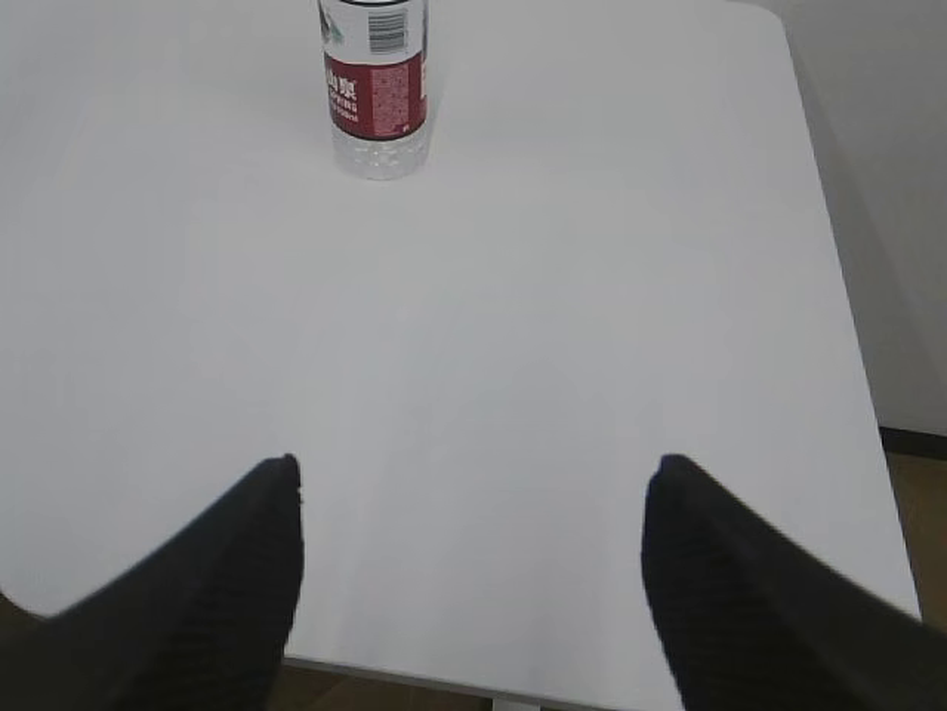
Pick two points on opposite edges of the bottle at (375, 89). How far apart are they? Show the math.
Real size ≈ 5.8 cm
Edge pixels: (329, 89), (425, 89)
Size in pixels = 425 − 329 = 96 px
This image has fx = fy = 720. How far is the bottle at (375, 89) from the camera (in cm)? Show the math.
Depth = focal length × real size / size in pixels = 720 × 5.8 / 96 = 43.5 cm
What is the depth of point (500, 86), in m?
0.557
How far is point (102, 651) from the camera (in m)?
0.068
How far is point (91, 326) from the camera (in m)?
0.399
